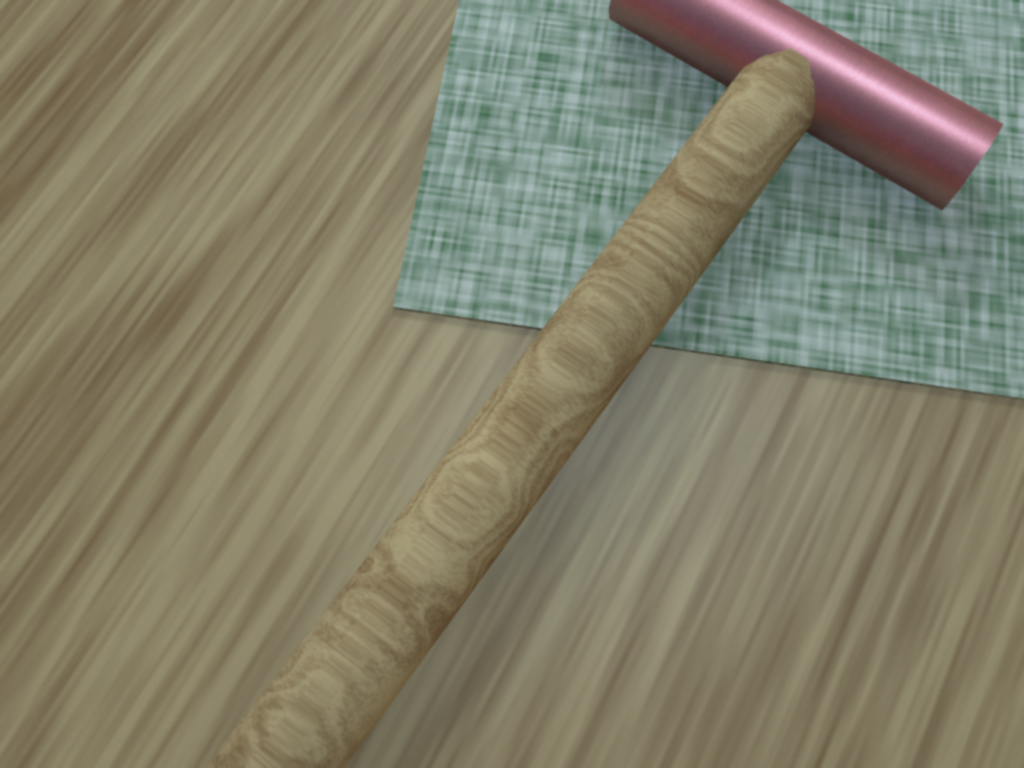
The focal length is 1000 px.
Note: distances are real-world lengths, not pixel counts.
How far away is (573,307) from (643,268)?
0.02 meters

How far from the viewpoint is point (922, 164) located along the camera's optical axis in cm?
26.7

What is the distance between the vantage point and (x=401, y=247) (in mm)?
282

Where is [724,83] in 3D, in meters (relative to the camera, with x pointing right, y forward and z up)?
(0.061, 0.288, 0.086)

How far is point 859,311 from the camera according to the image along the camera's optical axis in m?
0.27

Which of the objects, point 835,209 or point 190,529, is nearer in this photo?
point 190,529

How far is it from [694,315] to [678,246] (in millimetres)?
27

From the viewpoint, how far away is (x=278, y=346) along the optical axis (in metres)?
0.27

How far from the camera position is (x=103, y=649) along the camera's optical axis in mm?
244

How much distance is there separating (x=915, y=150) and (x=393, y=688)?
0.625 feet

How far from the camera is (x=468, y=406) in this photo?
26.6cm

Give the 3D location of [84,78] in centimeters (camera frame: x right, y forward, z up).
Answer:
(-12.8, 30.1, 9.1)

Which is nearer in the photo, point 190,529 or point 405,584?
point 405,584

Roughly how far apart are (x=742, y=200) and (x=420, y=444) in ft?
0.35

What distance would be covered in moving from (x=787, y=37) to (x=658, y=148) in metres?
0.04

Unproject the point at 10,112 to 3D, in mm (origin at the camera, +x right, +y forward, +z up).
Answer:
(-148, 297, 80)

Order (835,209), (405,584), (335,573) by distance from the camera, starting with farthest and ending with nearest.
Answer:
(835,209) → (335,573) → (405,584)

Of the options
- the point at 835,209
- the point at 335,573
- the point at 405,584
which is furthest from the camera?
the point at 835,209

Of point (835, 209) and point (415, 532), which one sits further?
point (835, 209)

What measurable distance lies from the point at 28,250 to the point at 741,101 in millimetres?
201

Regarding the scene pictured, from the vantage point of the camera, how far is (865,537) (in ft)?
0.83

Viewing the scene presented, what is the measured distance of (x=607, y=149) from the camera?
0.29 m

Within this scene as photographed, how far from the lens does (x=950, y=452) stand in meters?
0.26
